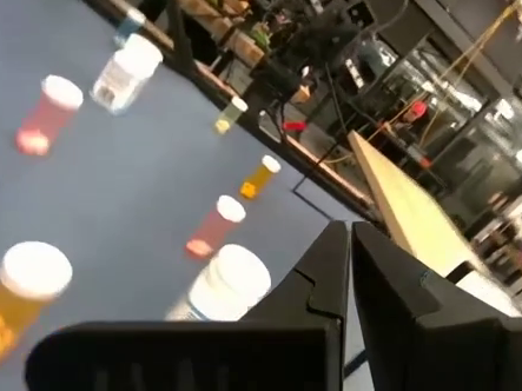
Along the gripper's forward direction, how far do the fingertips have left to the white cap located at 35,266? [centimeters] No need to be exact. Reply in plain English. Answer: Counting only the direction the gripper points, the white cap located at 35,266 is ahead of the jaw tips by 5 cm.
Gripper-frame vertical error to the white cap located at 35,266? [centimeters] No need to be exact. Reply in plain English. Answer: Measured in the wrist cam image, the white cap located at 35,266's vertical distance from the end effector's aim line is 4 cm down.
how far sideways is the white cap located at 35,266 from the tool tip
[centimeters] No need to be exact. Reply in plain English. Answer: The side-to-side move that centers the gripper on the white cap located at 35,266 is 14 cm to the left.
